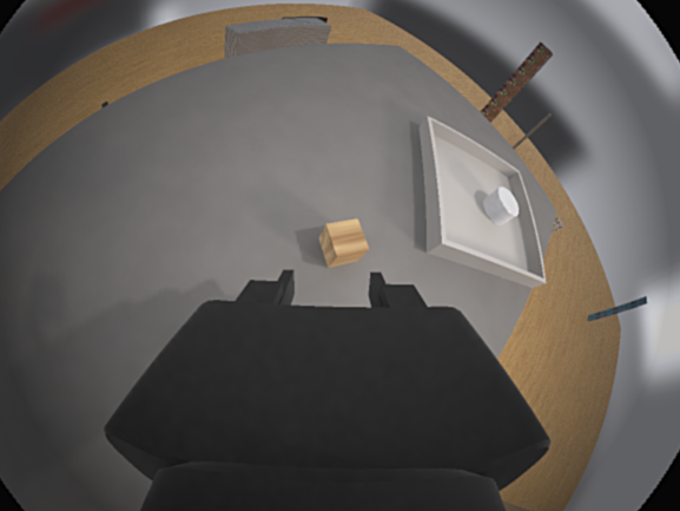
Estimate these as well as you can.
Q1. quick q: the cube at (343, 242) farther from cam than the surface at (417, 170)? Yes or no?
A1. No.

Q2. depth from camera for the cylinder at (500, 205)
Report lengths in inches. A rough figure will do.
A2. 12 inches.

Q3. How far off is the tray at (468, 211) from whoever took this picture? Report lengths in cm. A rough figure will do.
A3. 31 centimetres.

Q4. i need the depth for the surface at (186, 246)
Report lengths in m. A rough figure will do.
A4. 0.20 metres.

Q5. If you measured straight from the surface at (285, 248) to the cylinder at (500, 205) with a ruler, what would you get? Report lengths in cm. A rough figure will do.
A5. 30 centimetres.

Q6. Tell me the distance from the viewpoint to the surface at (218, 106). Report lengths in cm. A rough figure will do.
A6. 26 centimetres.

